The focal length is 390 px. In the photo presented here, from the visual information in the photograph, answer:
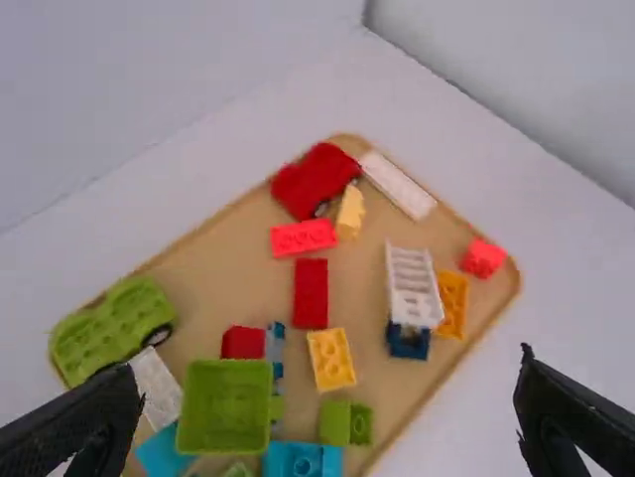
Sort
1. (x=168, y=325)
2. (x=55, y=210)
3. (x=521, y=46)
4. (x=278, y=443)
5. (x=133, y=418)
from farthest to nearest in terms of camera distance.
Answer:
(x=521, y=46) > (x=55, y=210) > (x=168, y=325) > (x=278, y=443) > (x=133, y=418)

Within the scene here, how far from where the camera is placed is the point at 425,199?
0.419 meters

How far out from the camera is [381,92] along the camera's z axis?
519 mm

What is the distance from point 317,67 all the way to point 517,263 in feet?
1.197

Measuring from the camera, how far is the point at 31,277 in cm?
36.6

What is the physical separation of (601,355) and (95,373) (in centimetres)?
44.8

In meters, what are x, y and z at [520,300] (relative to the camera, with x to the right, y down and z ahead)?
(0.195, 0.058, 0.386)

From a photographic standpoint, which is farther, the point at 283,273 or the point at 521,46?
the point at 521,46

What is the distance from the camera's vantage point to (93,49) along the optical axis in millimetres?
335

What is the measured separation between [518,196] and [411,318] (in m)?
0.235

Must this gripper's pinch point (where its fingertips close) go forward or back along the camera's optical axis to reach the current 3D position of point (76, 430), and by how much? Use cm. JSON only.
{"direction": "back", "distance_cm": 2.3}

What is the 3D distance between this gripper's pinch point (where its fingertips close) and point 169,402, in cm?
26.5

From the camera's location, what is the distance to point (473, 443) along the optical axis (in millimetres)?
321

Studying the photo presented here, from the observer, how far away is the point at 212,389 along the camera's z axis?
0.971 feet

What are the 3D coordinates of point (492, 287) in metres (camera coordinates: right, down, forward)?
(0.167, 0.046, 0.388)

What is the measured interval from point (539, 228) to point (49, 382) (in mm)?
501

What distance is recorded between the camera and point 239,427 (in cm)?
28.8

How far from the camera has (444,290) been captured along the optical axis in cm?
35.8

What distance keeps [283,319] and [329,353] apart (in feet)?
0.189

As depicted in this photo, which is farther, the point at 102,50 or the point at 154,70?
the point at 154,70

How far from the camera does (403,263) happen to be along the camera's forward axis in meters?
0.365

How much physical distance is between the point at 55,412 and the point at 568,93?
55.1 cm

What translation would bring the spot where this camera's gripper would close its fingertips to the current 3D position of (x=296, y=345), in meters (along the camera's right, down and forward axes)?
(-0.027, 0.058, 0.252)

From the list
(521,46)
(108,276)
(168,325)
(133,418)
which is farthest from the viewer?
(521,46)

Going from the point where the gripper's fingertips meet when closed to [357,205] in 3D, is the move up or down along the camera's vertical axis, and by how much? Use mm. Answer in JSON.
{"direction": "up", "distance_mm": 71}

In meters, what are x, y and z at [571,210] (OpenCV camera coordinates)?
(0.285, -0.037, 0.445)

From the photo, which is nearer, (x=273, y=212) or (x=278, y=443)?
(x=278, y=443)
